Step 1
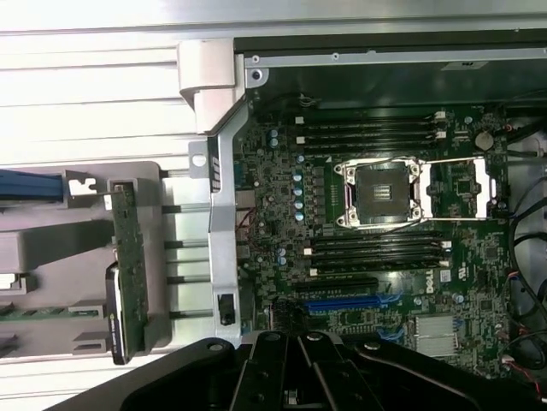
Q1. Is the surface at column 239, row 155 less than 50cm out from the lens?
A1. yes

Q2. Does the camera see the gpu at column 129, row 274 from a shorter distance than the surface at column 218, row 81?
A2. no

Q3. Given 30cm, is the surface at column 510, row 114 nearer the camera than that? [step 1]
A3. no

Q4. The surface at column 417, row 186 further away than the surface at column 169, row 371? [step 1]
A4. yes

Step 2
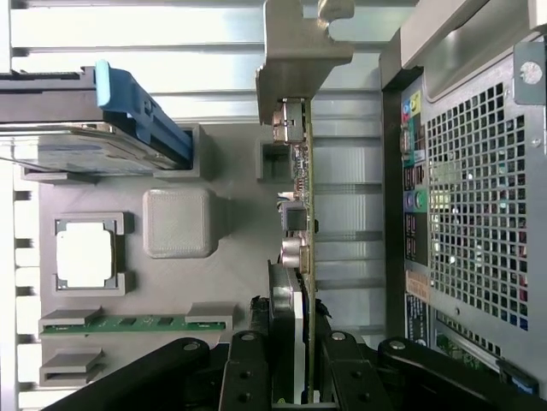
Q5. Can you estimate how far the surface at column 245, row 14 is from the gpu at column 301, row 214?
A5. 22.8cm

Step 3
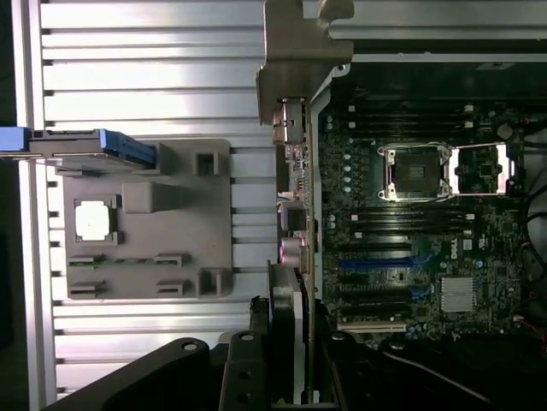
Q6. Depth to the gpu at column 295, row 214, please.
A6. 13.7cm

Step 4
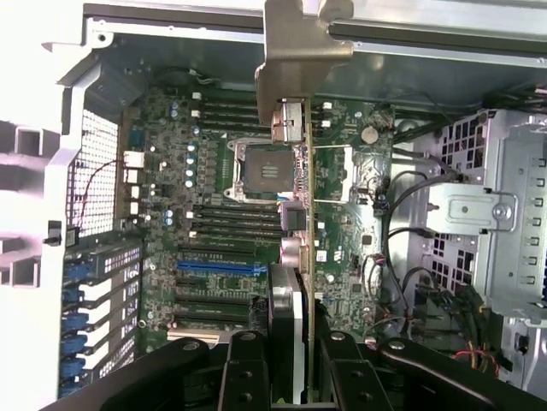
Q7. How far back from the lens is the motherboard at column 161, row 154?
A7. 39.3cm

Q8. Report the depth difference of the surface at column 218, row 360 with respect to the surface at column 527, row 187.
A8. -21.8cm

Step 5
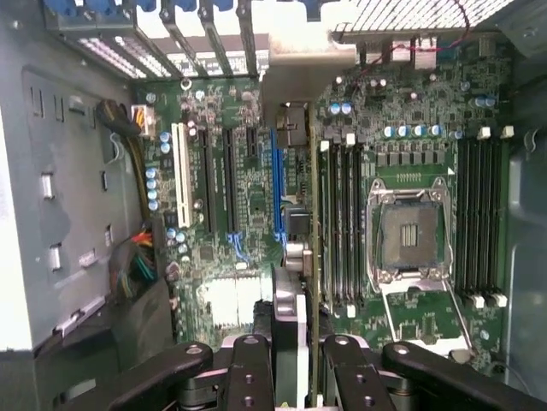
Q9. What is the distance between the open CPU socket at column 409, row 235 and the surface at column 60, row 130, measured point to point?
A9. 27.8cm

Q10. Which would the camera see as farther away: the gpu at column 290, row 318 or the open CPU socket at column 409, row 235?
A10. the open CPU socket

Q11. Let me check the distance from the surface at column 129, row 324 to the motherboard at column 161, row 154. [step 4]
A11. 19.5cm

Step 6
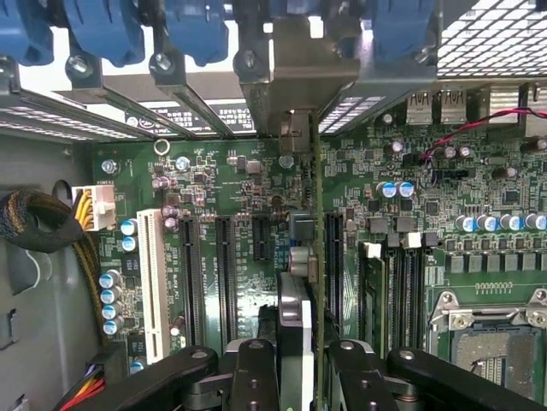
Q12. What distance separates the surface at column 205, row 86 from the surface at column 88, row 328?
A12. 16.9cm

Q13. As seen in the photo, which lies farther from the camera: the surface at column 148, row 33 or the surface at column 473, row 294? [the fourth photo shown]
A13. the surface at column 473, row 294

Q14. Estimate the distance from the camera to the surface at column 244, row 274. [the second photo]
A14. 27.6cm

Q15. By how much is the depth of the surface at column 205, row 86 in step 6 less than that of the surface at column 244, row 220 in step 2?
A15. 18.7cm

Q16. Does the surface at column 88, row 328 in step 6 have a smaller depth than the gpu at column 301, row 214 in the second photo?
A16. no

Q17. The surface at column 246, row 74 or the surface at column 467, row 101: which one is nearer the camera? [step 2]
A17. the surface at column 467, row 101

